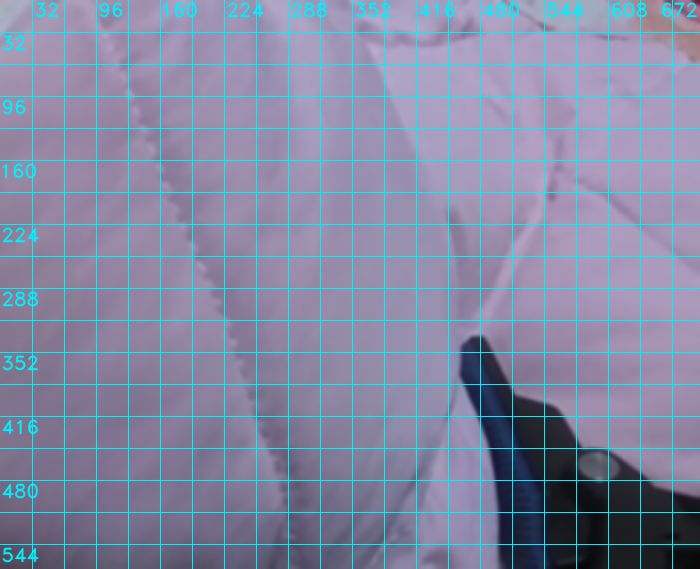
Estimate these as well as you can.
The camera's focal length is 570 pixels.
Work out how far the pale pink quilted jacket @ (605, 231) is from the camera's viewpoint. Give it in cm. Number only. 12.8
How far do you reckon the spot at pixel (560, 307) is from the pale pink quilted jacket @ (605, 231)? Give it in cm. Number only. 2.7
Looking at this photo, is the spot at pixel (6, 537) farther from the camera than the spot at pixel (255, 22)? no
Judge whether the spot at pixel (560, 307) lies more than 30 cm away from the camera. no
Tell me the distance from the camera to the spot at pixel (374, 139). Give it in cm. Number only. 9.1
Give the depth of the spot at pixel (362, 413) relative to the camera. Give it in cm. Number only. 7.3
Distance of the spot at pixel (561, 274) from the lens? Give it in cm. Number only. 12.1
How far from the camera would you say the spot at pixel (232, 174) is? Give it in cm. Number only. 7.0
